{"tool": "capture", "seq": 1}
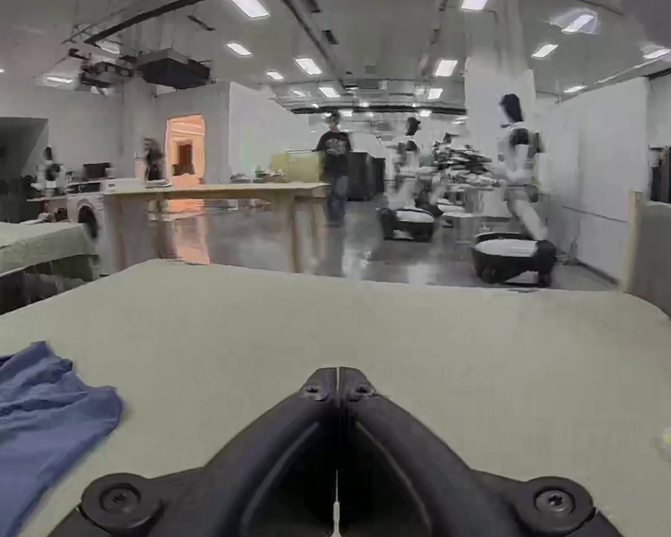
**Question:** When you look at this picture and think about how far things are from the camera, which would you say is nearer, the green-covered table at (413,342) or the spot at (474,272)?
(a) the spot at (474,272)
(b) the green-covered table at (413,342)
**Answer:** b

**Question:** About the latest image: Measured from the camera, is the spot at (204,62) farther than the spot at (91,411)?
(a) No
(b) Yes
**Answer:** b

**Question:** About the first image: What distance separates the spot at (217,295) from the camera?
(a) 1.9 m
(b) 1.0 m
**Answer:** b

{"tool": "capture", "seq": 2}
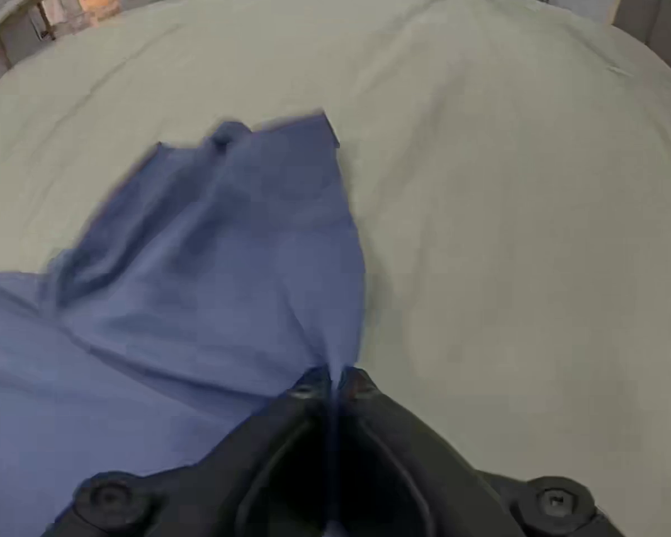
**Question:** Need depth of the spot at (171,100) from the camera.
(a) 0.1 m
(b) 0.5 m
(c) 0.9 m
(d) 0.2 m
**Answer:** d

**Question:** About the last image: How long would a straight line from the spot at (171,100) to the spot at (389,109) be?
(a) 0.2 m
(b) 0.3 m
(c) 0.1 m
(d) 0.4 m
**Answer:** a

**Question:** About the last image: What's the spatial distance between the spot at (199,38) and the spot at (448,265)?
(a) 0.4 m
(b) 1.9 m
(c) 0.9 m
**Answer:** a

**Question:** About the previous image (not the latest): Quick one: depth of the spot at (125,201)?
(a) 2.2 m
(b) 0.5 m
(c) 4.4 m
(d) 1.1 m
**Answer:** a

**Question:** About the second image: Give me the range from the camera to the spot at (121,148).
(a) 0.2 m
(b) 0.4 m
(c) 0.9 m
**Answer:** a

